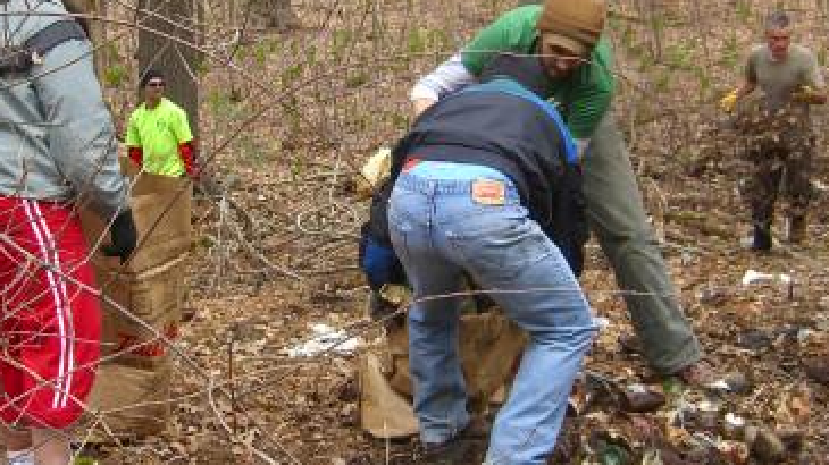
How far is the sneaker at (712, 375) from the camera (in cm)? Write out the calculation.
Opposite edges: (672, 370), (747, 390)
Real size across the line of sight ~ 26.0 cm
Size in pixels = sqrt((747 - 672)**2 + (390 - 370)**2) = 78 px
Focal length ~ 1590 px
Depth = focal length * real size / size in pixels = 1590 * 26.0 / 78 = 530.0 cm
